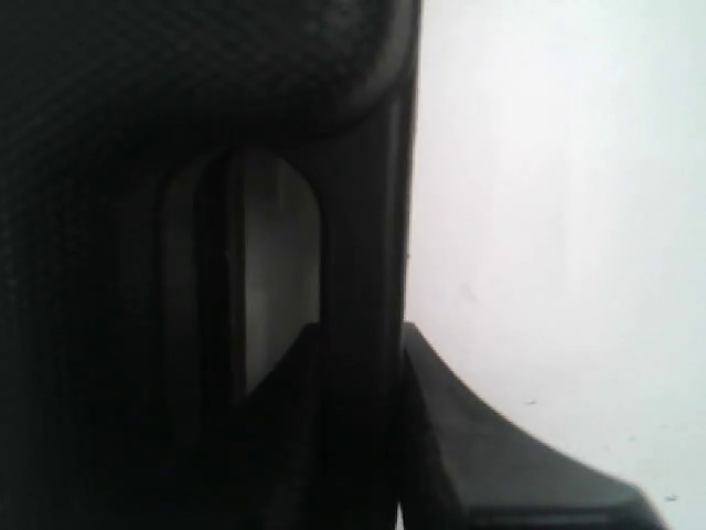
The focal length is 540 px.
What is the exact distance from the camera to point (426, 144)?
150 millimetres

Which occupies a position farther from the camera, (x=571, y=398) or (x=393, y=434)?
(x=571, y=398)

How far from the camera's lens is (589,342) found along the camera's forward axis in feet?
0.530

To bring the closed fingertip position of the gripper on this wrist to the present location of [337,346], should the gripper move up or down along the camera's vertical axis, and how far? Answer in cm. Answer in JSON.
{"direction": "up", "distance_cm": 1.8}

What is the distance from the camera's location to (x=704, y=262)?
0.514ft

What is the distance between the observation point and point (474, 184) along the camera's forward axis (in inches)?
6.00

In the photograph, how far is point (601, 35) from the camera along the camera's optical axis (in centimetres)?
14.5

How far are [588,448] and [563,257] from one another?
0.061 metres

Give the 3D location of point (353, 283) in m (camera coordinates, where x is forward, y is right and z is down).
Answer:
(0.081, 0.000, 0.006)

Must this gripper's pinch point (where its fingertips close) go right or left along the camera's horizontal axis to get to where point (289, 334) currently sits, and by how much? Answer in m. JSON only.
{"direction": "left", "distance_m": 0.019}

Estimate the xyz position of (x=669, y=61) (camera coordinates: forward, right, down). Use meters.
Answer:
(0.146, 0.084, -0.048)

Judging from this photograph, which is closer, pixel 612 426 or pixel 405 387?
pixel 405 387

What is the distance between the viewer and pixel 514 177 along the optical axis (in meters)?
0.152

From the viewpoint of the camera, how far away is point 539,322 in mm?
160

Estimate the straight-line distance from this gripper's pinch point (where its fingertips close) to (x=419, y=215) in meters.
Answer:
0.056

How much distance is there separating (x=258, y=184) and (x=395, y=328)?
71 mm

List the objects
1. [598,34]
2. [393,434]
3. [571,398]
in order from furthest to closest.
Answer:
[571,398], [598,34], [393,434]

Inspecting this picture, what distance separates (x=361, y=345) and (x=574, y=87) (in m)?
0.103

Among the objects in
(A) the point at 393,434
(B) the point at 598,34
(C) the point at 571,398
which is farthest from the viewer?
(C) the point at 571,398

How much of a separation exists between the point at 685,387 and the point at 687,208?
0.054 metres

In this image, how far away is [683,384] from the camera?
0.538 ft

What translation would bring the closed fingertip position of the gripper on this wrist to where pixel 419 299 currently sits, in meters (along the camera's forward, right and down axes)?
(0.039, 0.018, -0.017)

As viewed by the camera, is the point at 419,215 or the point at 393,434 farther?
the point at 419,215

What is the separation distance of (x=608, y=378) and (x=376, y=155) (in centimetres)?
12.7

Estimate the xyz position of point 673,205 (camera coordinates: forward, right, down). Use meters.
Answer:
(0.153, 0.090, -0.010)

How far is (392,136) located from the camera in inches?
2.91

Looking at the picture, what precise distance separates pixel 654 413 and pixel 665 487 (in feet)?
0.085
